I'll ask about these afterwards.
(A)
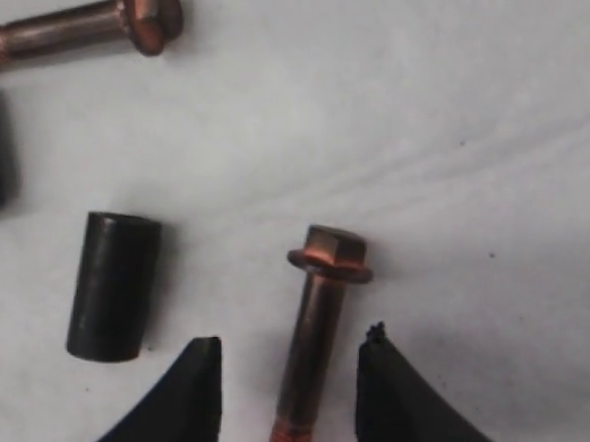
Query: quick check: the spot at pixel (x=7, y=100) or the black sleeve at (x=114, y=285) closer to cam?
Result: The black sleeve at (x=114, y=285).
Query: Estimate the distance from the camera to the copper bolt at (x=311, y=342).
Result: 13.0 cm.
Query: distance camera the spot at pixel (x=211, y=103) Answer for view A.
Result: 14.6 cm.
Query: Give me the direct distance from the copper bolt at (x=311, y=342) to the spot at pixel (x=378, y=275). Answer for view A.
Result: 2.4 cm.
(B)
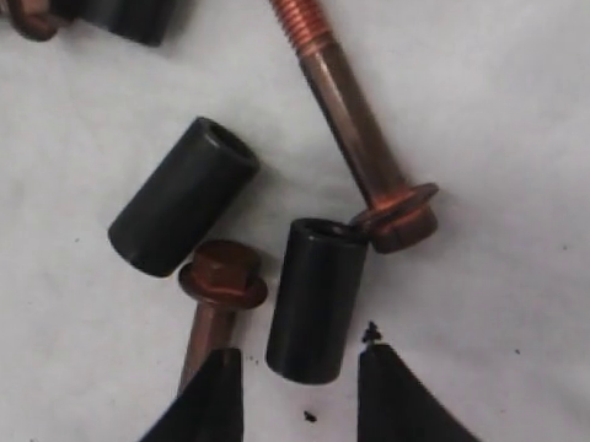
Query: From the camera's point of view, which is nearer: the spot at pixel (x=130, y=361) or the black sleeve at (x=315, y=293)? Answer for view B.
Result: The black sleeve at (x=315, y=293).
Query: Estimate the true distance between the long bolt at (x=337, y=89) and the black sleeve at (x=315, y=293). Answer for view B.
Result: 4.3 cm.
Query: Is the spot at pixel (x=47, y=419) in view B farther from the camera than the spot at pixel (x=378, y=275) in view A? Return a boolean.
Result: True
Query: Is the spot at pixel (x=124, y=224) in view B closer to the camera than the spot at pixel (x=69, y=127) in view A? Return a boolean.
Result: True
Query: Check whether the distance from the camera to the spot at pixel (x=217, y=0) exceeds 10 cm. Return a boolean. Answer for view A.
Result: True
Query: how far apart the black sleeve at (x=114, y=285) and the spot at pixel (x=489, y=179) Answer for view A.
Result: 9.3 cm.
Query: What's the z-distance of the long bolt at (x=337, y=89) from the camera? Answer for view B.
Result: 12.5 cm.
